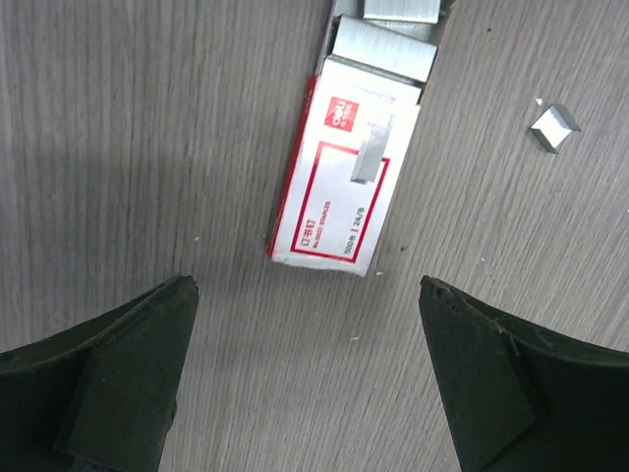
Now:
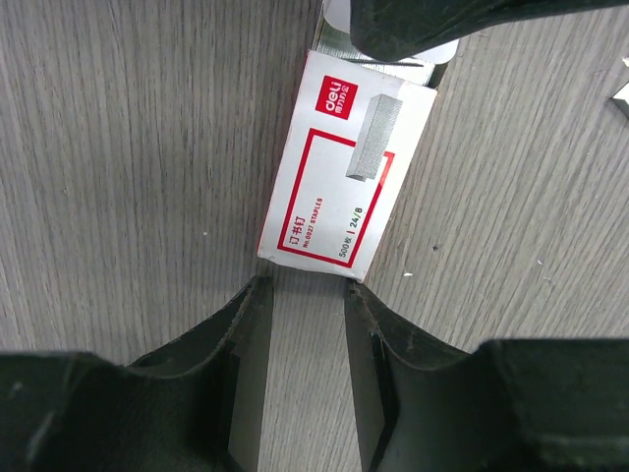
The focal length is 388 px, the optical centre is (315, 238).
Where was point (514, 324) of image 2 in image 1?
hidden
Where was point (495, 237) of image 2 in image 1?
[449, 238]
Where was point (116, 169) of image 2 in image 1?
[112, 175]
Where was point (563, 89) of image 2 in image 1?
[497, 119]
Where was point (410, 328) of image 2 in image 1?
on the gripper
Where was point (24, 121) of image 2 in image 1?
[17, 124]
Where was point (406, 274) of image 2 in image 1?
[378, 273]
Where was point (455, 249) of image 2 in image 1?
[418, 249]
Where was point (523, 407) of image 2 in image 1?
on the gripper
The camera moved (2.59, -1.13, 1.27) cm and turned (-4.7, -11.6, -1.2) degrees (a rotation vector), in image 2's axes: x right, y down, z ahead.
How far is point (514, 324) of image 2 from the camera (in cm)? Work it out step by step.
In image 1: hidden, so can't triangulate
Depth ≈ 15.9 cm
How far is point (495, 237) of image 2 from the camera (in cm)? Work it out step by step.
In image 1: (449, 238)
Lens distortion: small
Corrected for the turn = (449, 238) rotated by (4.7, 11.6, 1.2) degrees = (546, 208)
Disparity in x = 546 - 495 = 51 px
Pixels from centre = 546 - 315 = 231 px
Depth = (focal length × move right - pixels from centre × move ahead) / disparity = (388 × 2.59 - 231 × 1.27) / 51 = (1004.92 - 293.37) / 51 = 711.55 / 51 = 14.0 cm
